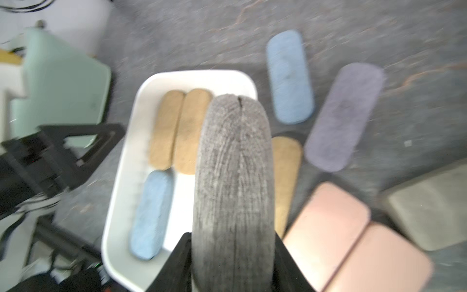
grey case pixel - [232, 164]
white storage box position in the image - [121, 177]
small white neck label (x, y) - No small white neck label in view.
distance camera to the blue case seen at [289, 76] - 27.4 centimetres.
